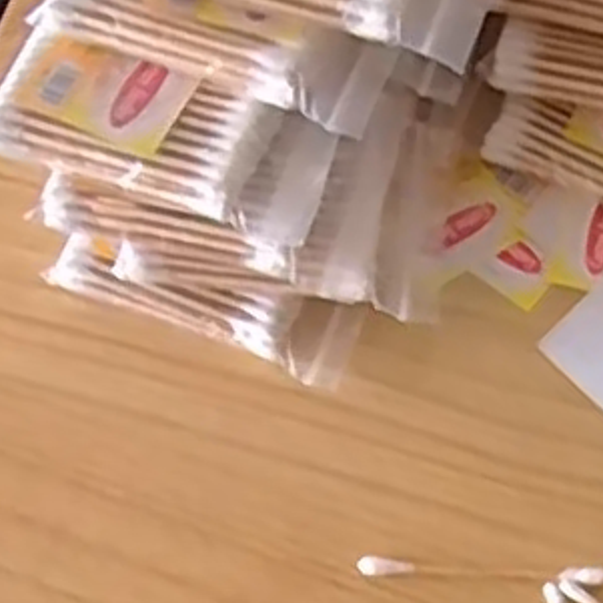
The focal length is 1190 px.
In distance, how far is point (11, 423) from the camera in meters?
0.372

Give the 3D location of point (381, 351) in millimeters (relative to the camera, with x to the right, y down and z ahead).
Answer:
(24, 15, 359)

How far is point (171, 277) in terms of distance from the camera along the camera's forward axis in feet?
1.159

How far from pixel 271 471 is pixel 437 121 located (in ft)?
0.392

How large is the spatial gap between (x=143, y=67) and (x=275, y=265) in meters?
0.064

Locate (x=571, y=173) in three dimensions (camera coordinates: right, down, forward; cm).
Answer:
(8.3, -4.0, 36.5)

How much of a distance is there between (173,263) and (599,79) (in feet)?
0.450

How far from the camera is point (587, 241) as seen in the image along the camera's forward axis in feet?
1.205

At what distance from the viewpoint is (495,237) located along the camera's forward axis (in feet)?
1.224

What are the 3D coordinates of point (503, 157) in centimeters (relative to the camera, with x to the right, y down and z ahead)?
(6.3, -4.5, 37.1)

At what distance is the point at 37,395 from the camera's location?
0.376 metres

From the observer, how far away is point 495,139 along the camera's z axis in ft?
1.213

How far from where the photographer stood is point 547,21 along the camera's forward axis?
1.152 ft

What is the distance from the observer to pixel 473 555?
13.30 inches

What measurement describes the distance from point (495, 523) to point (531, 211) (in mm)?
101

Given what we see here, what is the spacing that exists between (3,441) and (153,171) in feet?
0.337

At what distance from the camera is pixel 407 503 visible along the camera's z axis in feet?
1.130

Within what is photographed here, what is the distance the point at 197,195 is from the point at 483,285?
3.84 inches
